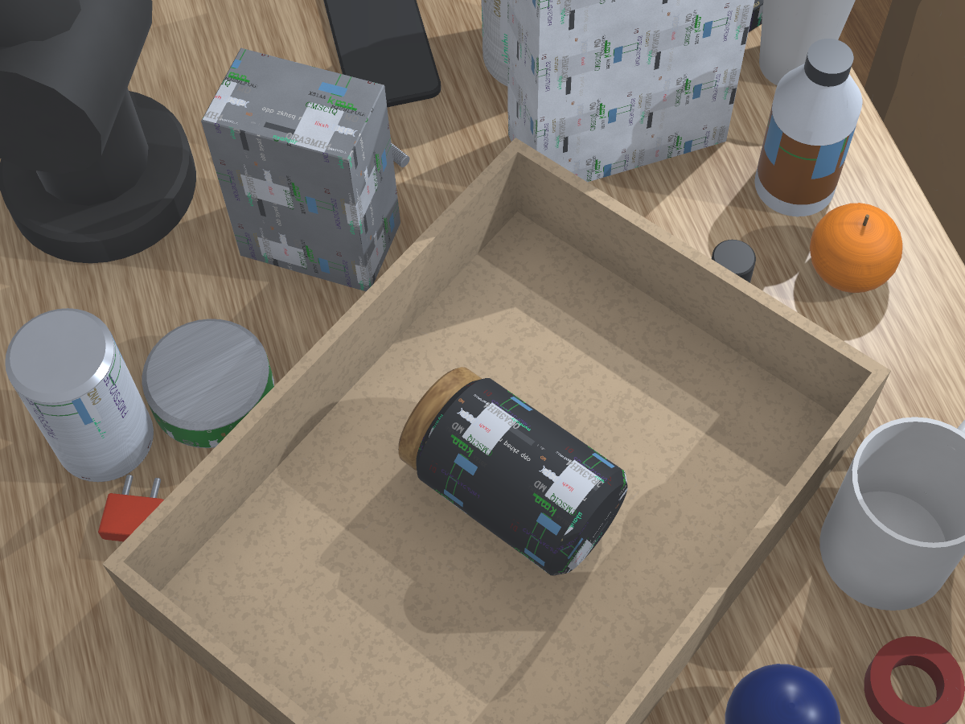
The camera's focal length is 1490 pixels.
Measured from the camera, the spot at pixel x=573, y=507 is 88.9cm away.
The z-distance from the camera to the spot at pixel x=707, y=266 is 97.7cm.
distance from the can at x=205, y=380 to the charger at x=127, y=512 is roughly 10.0cm
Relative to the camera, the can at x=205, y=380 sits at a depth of 98.8cm.
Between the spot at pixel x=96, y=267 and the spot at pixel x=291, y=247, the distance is 15.0cm.
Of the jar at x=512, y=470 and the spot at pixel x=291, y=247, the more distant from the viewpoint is the spot at pixel x=291, y=247.
